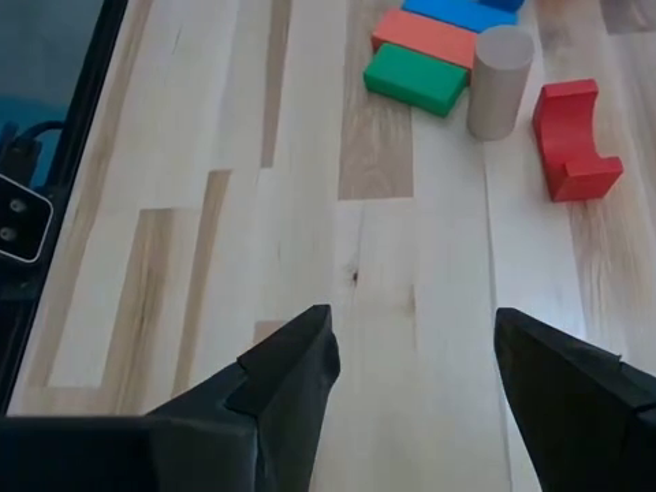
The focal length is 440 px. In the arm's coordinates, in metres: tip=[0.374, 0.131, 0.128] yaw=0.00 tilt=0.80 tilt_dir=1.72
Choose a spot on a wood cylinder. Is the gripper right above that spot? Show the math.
Wood cylinder: pixel (506, 47)
Going straight down, the gripper lands at: (433, 390)
Offset right in the picture ≈ 0.046 m
Offset up in the picture ≈ 0.158 m
Picture right, in the arm's axes = (cos(yaw), sin(yaw)) = (cos(0.00), sin(0.00)) = (1.000, 0.000)
Picture up, in the arm's axes = (-sin(yaw), cos(yaw)) = (0.000, 1.000)
Move = offset right * picture right + offset up * picture up = 0.046 * (1.000, 0.000) + 0.158 * (0.000, 1.000) = (0.046, 0.158) m
New position = tip + move = (0.374, 0.131) + (0.046, 0.158) = (0.420, 0.289) m
Distance to move = sqrt(0.046^2 + 0.158^2) = 0.165 m
Lined up (within 0.02 m)? 0.165 >= 0.02, so no
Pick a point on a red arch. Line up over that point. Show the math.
Red arch: pixel (581, 175)
Going straight down, the gripper lands at: (433, 390)
Offset right in the picture ≈ 0.082 m
Offset up in the picture ≈ 0.101 m
Picture right, in the arm's axes = (cos(yaw), sin(yaw)) = (cos(0.00), sin(0.00)) = (1.000, 0.000)
Picture up, in the arm's axes = (-sin(yaw), cos(yaw)) = (0.000, 1.000)
Move = offset right * picture right + offset up * picture up = 0.082 * (1.000, 0.000) + 0.101 * (0.000, 1.000) = (0.082, 0.101) m
New position = tip + move = (0.374, 0.131) + (0.082, 0.101) = (0.456, 0.232) m
Distance to move = sqrt(0.082^2 + 0.101^2) = 0.130 m
Lined up before moving (within 0.02 m)? 0.130 >= 0.02, so no
